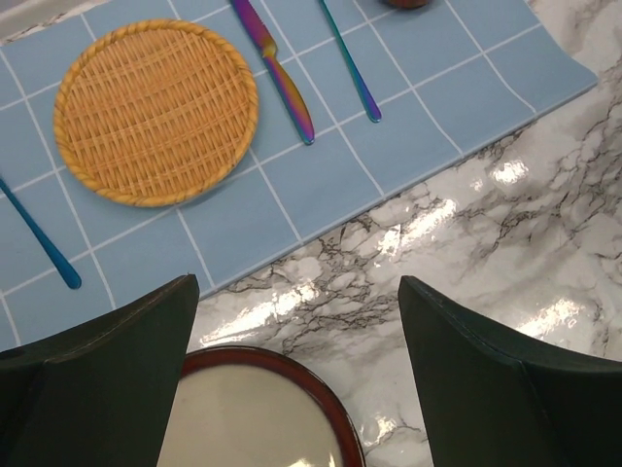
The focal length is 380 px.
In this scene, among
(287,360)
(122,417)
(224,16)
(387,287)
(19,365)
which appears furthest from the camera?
(224,16)

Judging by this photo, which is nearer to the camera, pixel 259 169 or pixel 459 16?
pixel 259 169

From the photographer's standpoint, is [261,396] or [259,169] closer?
[261,396]

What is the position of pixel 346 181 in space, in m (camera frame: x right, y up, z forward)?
(0.029, 0.051, 0.341)

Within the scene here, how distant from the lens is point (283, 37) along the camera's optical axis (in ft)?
1.215

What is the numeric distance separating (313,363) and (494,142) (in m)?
0.258

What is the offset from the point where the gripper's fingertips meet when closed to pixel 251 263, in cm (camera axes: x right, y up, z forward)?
(-4.7, -0.3, 17.6)

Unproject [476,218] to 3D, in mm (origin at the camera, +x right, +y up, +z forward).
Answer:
(146, 18, 339)

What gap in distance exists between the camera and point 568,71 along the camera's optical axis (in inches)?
14.30

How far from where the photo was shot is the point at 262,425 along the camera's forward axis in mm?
296

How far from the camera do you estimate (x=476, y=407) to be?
0.263ft

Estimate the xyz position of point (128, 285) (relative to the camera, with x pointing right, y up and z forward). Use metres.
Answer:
(-0.157, -0.040, 0.322)

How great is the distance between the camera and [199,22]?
0.372 meters

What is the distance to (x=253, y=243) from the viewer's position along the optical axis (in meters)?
0.329

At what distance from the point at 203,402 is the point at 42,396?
25.7 cm

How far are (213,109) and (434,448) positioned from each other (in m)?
0.318

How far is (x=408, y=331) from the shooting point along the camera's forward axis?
137 millimetres

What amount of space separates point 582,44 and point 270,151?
0.328 meters

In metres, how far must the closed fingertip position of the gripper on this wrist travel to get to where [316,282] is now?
0.179

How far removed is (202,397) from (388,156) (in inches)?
10.16

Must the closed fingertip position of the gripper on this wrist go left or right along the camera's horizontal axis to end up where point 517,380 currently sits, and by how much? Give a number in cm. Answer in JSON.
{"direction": "right", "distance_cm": 4.1}

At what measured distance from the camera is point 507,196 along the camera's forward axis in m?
0.343

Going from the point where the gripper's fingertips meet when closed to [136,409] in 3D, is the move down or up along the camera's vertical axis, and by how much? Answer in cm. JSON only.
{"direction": "down", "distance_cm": 2.6}

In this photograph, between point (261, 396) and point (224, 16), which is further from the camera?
point (224, 16)

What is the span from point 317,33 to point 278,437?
36.5cm

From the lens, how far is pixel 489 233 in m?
0.336

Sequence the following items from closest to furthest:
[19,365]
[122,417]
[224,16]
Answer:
1. [19,365]
2. [122,417]
3. [224,16]
